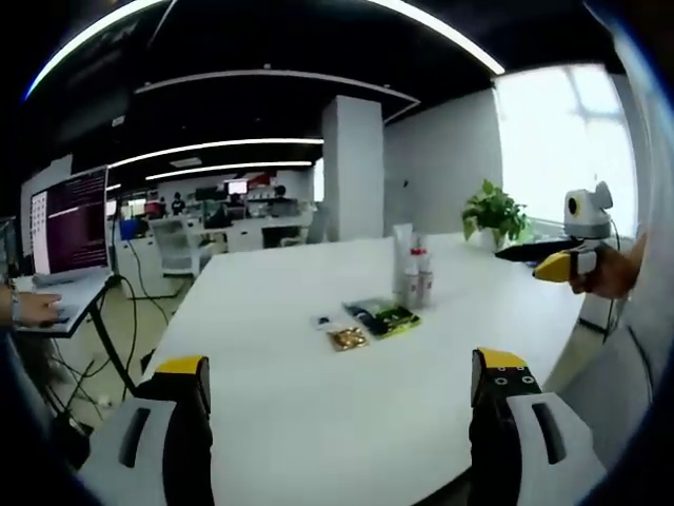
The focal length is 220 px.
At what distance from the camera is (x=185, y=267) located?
1589mm

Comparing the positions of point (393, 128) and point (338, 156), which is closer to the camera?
point (338, 156)

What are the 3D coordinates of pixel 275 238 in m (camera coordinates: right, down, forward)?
(-0.814, -0.178, 2.690)

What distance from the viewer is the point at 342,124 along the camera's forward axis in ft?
9.006

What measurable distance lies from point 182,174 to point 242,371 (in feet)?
20.007

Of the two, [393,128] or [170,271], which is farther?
[393,128]

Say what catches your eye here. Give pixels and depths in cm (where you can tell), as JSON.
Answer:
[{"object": "small white packet", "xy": [323, 322], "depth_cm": 43.8}, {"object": "monitor", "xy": [72, 221]}, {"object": "white table", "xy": [316, 422], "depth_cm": 20.4}]

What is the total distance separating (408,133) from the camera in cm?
325.7

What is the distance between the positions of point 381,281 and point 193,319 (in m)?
0.519

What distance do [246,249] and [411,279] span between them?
212.1 centimetres

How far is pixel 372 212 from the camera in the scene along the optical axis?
123.62 inches

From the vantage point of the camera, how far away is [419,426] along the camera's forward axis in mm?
187

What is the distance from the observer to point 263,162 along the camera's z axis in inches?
197.78

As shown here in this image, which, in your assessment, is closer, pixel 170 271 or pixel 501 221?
pixel 501 221

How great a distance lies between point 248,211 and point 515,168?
4.408 meters

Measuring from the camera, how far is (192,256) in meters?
1.573

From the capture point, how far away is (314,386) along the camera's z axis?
26.5 centimetres

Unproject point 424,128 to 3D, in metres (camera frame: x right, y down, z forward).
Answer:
(1.303, -1.939, 2.907)
